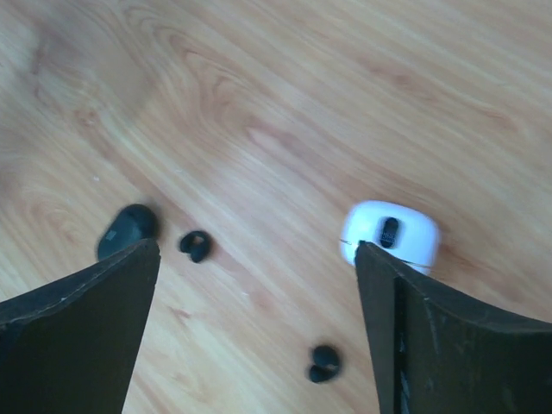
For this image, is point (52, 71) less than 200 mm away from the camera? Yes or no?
No

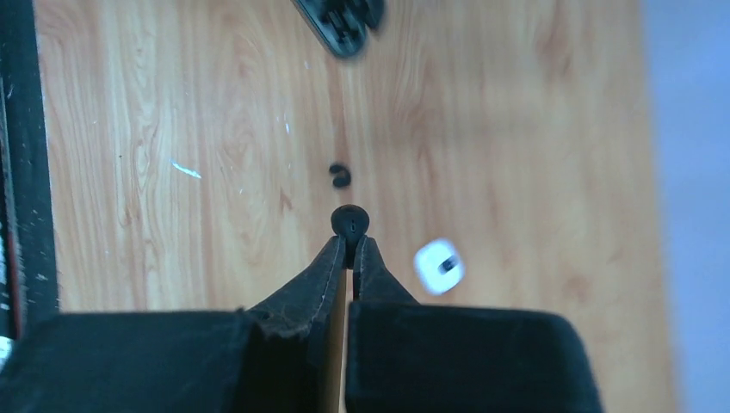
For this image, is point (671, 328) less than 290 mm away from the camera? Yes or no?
No

